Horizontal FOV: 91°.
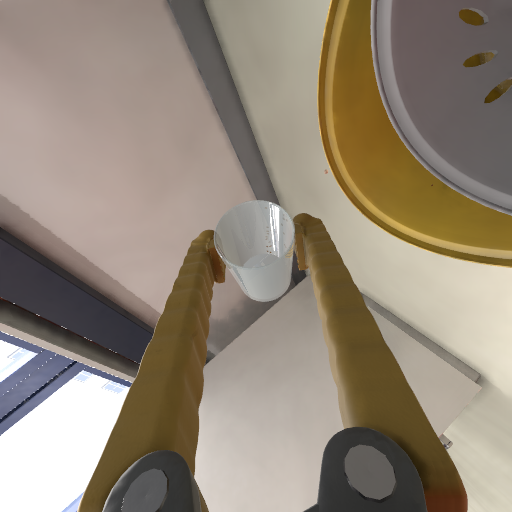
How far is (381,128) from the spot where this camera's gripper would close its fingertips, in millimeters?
237

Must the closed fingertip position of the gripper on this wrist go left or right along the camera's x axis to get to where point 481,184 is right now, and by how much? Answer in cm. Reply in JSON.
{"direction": "right", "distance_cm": 15.5}

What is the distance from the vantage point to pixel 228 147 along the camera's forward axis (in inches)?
38.56

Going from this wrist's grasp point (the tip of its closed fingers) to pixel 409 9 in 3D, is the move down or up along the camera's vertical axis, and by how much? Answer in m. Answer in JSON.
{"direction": "up", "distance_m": 0.140}

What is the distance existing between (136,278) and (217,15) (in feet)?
3.023

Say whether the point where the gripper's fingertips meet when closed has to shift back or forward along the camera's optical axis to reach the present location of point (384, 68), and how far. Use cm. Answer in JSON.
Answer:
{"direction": "back", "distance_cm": 5.9}

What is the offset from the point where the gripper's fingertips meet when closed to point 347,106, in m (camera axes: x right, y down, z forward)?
(0.102, -0.158, 0.051)

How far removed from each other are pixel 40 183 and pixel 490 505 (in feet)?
10.419

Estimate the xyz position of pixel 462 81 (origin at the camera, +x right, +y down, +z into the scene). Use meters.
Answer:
(0.147, -0.124, 0.179)

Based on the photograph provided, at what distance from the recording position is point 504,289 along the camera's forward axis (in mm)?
552

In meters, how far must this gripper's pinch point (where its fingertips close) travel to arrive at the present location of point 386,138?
0.239

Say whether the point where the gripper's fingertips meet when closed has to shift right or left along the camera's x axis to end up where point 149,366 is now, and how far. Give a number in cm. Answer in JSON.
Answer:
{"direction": "left", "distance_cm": 4.1}

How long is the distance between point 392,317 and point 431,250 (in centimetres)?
88.7

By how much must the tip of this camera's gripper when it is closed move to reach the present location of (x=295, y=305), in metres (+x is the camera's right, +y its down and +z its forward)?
(0.191, 0.253, 0.992)

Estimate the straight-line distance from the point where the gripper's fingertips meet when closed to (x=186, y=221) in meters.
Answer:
0.858

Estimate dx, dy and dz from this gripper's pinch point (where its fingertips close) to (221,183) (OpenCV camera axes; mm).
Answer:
(-144, -288, 803)

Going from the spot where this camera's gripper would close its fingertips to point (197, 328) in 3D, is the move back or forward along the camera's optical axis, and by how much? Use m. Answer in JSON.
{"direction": "back", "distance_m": 0.115}

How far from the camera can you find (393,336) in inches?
38.74

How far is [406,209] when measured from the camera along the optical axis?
31.4 centimetres

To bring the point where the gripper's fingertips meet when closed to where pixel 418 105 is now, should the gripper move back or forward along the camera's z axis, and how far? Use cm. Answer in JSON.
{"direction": "back", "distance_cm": 5.2}
